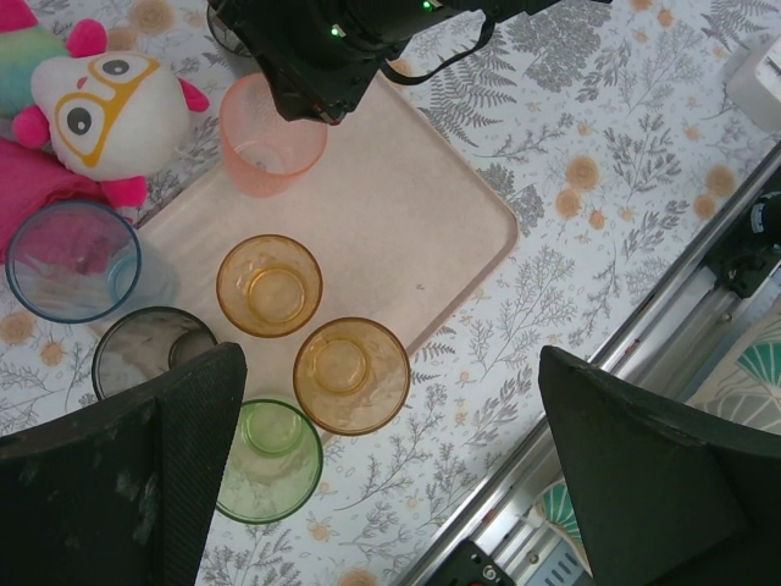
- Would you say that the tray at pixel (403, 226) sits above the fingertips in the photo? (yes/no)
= yes
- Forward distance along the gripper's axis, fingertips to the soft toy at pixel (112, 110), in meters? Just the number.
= 0.277
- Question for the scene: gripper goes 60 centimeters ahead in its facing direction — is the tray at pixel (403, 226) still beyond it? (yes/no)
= no
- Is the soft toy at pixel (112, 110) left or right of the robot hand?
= left
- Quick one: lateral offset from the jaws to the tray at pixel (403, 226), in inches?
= 0.5 right
